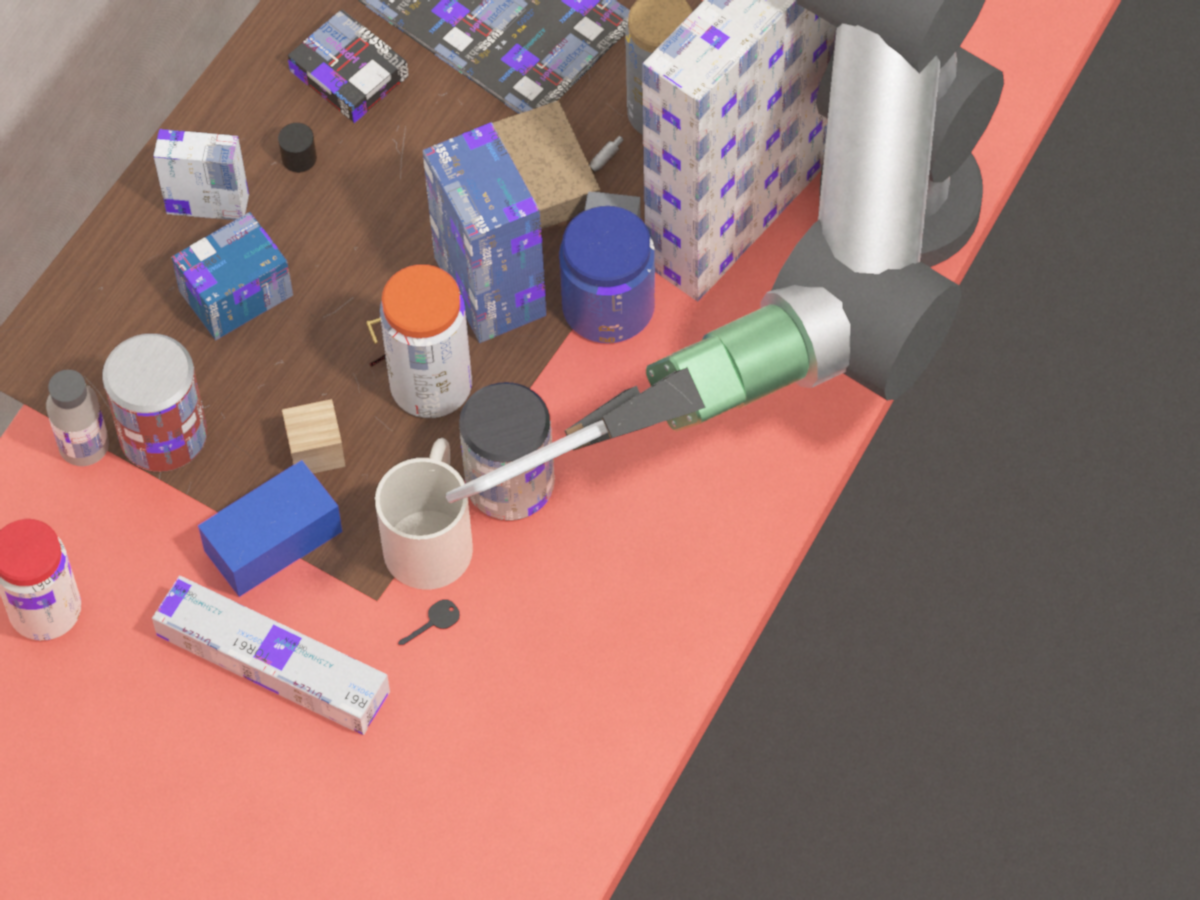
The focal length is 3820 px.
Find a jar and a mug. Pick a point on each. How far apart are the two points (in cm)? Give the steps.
Jar: at (426, 341), depth ≈ 310.3 cm
Mug: at (424, 521), depth ≈ 316.5 cm
Gap across the image ≈ 14.7 cm
Depth gap = 316.5 - 310.3 = 6.2 cm
Straight-line distance = √(gap across the image² + depth gap²) = √(14.7² + 6.2²) = 16.0 cm
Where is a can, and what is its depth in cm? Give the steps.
Position in the image: (155, 402)
Edges: (112, 413), (198, 391)
Size in the image = √((198 - 112)² + (413 - 391)²) = 89 px
Physical size ≈ 7.2 cm
Depth = focal length × physical size / size in the image = 3820 × 7.2 / 89 = 309.0 cm
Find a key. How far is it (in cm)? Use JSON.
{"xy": [436, 619], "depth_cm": 312.3}
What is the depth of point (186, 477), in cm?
319.3
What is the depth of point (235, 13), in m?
4.23
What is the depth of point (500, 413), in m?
3.09
